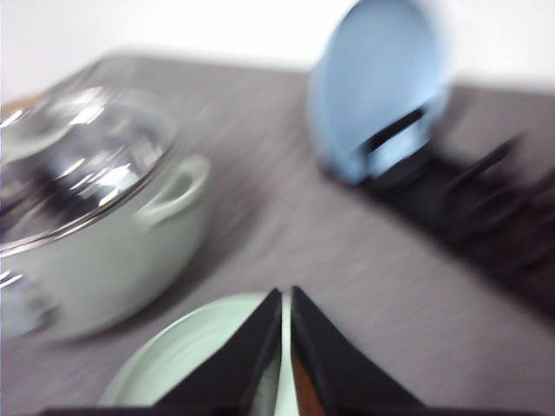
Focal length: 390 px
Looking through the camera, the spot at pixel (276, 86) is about 73.5 centimetres away.
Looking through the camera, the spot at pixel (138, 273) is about 35.1 centimetres away.
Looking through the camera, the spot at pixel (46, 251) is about 29.9 centimetres away.
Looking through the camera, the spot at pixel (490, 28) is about 58.9 centimetres away.
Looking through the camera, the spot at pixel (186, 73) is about 83.0 centimetres away.
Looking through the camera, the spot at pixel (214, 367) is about 7.9 centimetres away.
